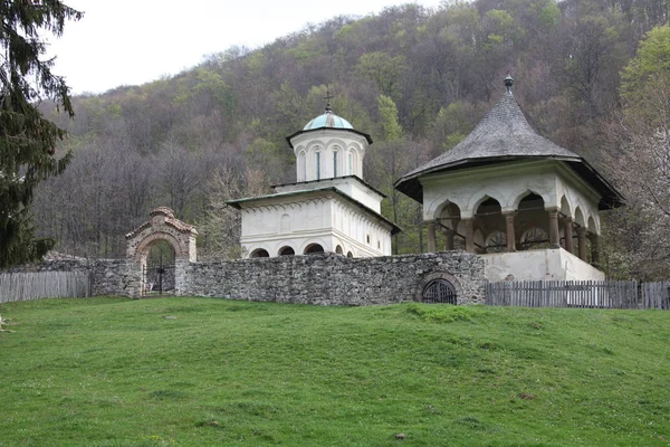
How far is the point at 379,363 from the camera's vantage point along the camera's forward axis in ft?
47.7

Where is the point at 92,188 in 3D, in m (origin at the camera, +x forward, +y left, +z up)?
(56.16, 18.18, 2.63)

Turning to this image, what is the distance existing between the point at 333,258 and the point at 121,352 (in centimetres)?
1056

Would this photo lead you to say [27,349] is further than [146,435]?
Yes

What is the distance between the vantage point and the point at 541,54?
6444cm

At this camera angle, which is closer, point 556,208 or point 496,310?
point 496,310

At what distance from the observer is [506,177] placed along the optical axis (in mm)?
26219

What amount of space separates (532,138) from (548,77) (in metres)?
34.4

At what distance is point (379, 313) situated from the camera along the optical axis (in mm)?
19281

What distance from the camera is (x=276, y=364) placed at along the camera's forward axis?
14656 millimetres

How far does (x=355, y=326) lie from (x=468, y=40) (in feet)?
209

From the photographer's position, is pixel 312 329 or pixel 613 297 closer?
pixel 312 329

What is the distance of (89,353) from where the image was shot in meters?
16.4

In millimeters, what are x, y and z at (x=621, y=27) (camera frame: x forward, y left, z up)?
(59250, -22619, 15476)

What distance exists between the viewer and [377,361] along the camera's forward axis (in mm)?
14641

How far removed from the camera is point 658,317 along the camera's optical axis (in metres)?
19.2

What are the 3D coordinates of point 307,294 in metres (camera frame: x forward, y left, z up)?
(25.72, 0.94, -2.43)

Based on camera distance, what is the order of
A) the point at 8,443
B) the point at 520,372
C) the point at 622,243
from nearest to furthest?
the point at 8,443 < the point at 520,372 < the point at 622,243

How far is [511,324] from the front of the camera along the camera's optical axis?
17.5 metres

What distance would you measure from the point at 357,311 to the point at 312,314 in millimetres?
1254

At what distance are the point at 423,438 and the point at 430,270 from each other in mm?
13420

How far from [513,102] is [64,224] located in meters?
36.7

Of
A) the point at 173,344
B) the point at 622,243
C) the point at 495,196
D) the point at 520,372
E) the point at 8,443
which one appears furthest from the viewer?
the point at 622,243
